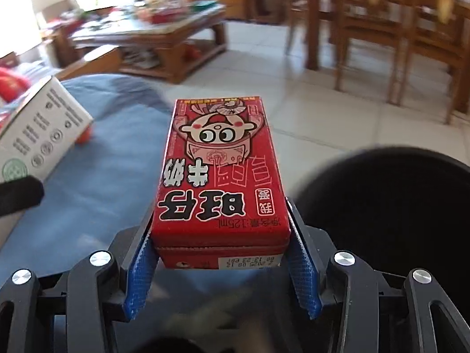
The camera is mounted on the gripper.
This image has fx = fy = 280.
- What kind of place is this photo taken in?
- An indoor room with a tiled floor
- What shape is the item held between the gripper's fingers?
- It is a rectangular box.
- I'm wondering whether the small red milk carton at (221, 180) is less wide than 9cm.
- Yes.
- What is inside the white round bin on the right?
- The round container on the right is black, not white, and nothing can be made out inside it.
